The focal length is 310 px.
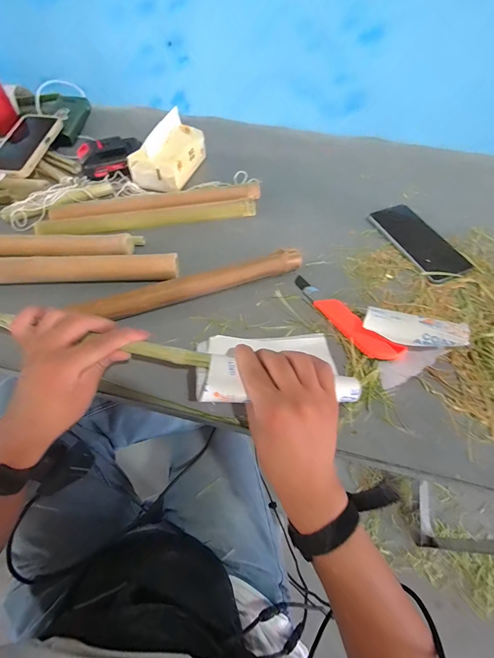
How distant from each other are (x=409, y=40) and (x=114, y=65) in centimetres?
97.5

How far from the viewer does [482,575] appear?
98.1cm

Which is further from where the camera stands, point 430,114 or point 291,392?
point 430,114

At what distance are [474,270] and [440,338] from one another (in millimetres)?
178

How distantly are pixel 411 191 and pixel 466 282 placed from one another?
0.684 feet

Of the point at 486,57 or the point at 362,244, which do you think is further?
the point at 486,57

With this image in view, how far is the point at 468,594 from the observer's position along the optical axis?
3.129 feet

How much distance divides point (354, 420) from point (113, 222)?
0.460m

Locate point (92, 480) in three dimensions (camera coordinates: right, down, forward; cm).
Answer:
(-24.0, 23.5, 48.2)

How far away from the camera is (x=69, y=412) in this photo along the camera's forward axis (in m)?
0.301

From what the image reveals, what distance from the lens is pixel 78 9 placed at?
1.049 meters

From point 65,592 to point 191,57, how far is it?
140.4 cm

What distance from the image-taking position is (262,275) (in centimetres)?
42.8

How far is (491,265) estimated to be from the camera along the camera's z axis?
46.0 centimetres

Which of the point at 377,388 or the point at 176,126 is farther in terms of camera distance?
the point at 176,126

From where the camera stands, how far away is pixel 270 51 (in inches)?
37.67

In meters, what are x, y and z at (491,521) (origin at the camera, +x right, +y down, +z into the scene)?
(0.821, 0.647, 1.045)

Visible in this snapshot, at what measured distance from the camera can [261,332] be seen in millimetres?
394

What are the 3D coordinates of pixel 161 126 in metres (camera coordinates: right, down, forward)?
(-0.148, -0.349, 0.536)

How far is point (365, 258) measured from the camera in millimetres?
465

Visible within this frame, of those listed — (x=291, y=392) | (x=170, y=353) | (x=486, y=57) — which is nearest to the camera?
(x=291, y=392)

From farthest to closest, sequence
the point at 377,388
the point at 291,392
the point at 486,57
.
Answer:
the point at 486,57
the point at 377,388
the point at 291,392

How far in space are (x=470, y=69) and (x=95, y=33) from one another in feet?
3.931
